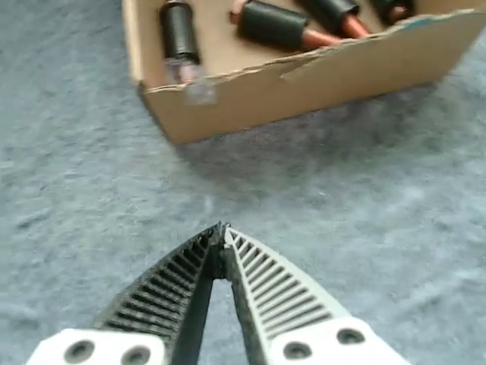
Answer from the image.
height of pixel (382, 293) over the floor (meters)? 0.000 metres
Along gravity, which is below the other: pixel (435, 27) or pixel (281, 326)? pixel (435, 27)
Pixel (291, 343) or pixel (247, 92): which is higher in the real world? pixel (291, 343)
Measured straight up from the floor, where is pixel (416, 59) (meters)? 0.024 metres
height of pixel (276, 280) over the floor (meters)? 0.058 metres
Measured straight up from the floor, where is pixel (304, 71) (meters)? 0.041 metres
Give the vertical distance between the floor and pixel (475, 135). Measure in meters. 0.000 metres
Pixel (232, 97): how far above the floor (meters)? 0.034 metres
